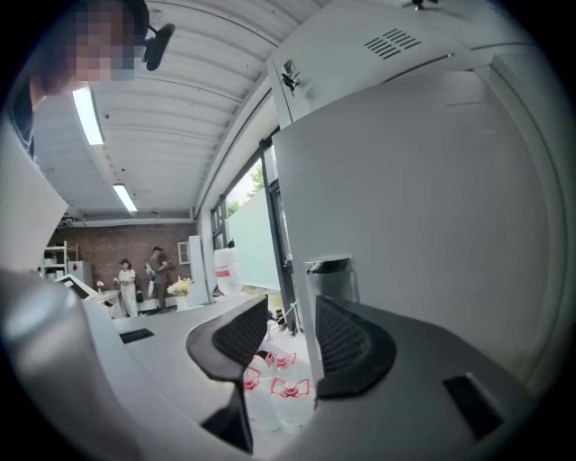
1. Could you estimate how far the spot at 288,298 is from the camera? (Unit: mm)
Relative to the camera, the spot at 288,298 sits at a depth of 1301 mm.
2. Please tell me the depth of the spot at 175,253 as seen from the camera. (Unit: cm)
From the lens, the spot at 175,253 is about 338.6 cm away.
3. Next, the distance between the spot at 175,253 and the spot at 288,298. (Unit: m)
Between the spot at 175,253 and the spot at 288,298, the distance is 3.997 m.
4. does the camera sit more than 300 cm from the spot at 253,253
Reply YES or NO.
NO
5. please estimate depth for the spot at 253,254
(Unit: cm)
From the lens, the spot at 253,254 is about 190.6 cm away.
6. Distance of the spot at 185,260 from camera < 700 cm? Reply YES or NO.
YES
